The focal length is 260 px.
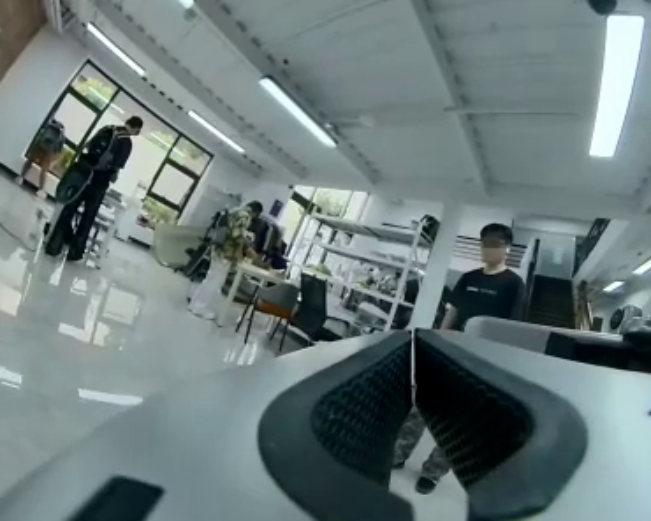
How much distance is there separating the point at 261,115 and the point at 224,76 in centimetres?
125.1

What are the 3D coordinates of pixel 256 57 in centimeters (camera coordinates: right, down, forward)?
(-134.5, -310.1, 360.4)

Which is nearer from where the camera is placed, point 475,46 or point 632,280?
point 475,46

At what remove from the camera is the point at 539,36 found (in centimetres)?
137.3

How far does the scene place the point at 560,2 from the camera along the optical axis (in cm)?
94.9

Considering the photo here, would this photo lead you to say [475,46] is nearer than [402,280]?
Yes

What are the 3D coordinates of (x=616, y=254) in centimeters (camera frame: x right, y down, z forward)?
(698.7, 33.2, 404.1)

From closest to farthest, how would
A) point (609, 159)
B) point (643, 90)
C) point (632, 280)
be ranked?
point (643, 90)
point (609, 159)
point (632, 280)

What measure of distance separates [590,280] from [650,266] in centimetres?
242.8

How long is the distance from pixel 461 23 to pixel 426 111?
1.601 metres

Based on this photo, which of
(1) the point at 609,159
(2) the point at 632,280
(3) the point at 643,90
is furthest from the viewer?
(2) the point at 632,280

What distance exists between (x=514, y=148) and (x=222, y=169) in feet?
26.561

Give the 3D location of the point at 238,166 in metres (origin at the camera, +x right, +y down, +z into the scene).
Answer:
(-2.909, -2.868, 8.432)

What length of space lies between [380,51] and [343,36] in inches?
21.43

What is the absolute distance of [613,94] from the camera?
1031mm

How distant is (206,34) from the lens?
146.38 inches

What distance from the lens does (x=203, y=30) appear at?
3672mm

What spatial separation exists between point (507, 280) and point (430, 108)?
2854 mm

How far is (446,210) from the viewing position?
4987 millimetres

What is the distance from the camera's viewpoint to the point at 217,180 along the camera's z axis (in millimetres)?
8218

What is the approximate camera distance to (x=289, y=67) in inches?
149.14

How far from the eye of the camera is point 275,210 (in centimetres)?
885.4
